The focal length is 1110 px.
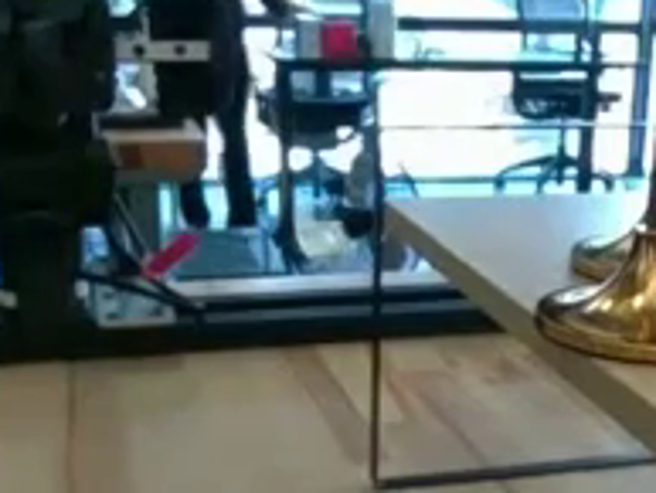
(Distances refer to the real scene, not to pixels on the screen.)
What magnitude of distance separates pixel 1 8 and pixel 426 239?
0.251 m

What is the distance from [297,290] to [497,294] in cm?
48.2

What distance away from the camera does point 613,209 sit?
1.650ft

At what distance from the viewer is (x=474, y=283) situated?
388 millimetres

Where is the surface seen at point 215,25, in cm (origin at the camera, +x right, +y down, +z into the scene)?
(-5.6, -11.2, 59.5)

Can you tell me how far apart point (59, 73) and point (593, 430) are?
0.342m

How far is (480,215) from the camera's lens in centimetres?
48.5

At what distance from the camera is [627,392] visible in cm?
27.4

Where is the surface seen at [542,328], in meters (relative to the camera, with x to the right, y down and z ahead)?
(0.064, 0.024, 0.325)

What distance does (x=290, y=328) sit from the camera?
78.0 cm

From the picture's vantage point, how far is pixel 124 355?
75.7 cm

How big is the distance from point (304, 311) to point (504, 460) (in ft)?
0.851

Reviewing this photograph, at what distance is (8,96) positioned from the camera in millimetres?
551

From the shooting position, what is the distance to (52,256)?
2.411 feet

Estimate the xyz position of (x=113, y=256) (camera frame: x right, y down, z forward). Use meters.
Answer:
(-0.147, 0.009, 0.795)

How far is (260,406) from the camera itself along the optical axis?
0.661 metres
